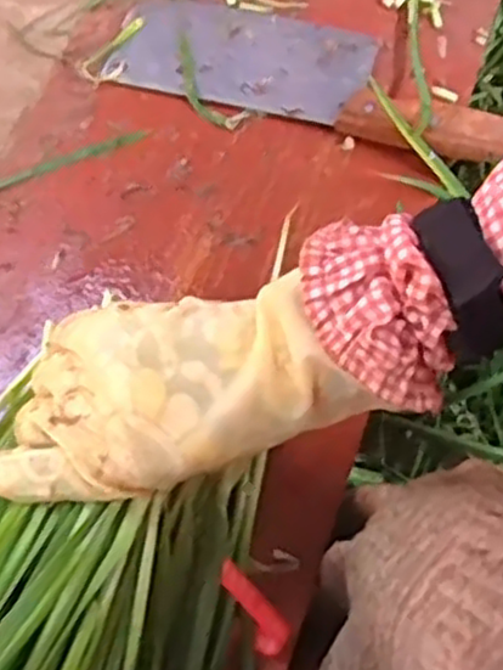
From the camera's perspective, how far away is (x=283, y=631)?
41.1 cm

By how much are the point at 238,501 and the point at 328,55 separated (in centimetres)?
31.3

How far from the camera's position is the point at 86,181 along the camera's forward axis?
0.534m

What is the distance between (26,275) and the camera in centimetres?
50.8

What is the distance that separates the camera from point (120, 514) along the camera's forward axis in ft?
1.137

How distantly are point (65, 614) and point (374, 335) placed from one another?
0.162 meters

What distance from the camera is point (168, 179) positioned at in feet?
1.742

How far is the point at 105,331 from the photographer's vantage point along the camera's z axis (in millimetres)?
353

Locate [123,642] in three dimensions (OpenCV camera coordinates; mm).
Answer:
(-52, 124, 343)

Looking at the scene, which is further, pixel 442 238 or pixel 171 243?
pixel 171 243

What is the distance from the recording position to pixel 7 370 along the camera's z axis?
479 millimetres

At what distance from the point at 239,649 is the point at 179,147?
303mm

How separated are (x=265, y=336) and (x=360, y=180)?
200 millimetres

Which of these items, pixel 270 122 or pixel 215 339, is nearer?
pixel 215 339

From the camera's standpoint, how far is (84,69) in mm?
571

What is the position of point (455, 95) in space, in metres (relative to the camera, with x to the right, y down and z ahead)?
(0.133, -0.157, 0.550)

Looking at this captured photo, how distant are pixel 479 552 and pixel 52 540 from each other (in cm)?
17.2

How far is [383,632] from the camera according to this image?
0.350 meters

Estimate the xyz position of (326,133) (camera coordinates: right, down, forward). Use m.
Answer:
(0.048, -0.129, 0.540)

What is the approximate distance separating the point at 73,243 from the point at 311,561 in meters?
0.235
